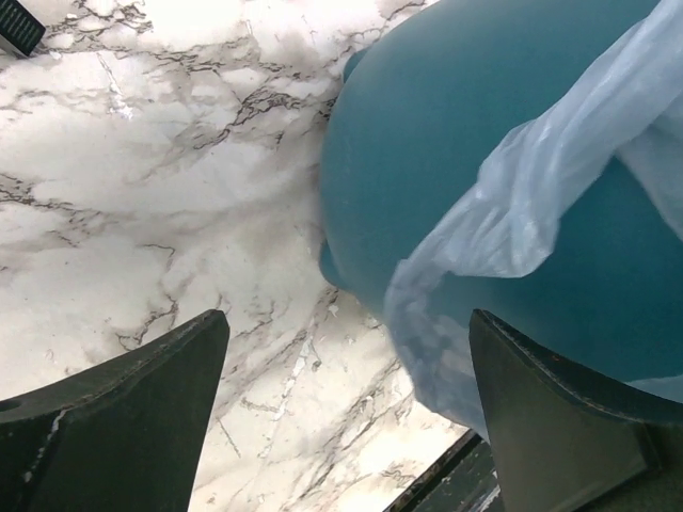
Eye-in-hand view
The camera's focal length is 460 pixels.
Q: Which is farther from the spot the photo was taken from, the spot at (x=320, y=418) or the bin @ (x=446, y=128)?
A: the spot at (x=320, y=418)
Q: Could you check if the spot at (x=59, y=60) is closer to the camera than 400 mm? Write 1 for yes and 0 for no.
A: 1
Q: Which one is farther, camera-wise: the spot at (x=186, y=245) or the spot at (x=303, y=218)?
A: the spot at (x=303, y=218)
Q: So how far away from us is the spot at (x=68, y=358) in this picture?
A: about 211 mm
